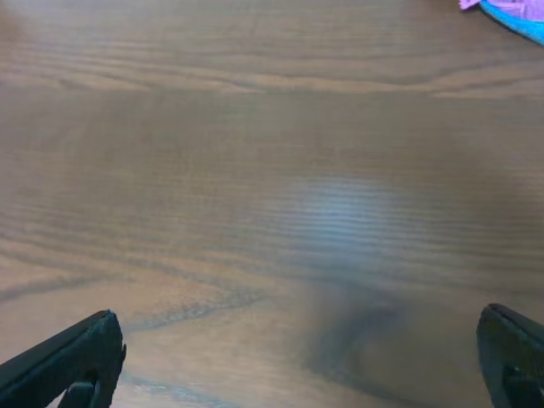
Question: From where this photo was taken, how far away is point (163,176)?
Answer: Roughly 0.291 m.

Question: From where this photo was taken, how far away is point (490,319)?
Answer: Roughly 0.085 m.

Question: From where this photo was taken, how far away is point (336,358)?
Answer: Roughly 0.205 m.

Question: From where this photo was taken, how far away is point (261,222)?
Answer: Roughly 0.257 m.

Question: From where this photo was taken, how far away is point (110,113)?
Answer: Roughly 0.335 m.

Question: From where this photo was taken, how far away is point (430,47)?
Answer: Roughly 0.326 m.

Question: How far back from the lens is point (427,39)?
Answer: Close to 0.333 m.

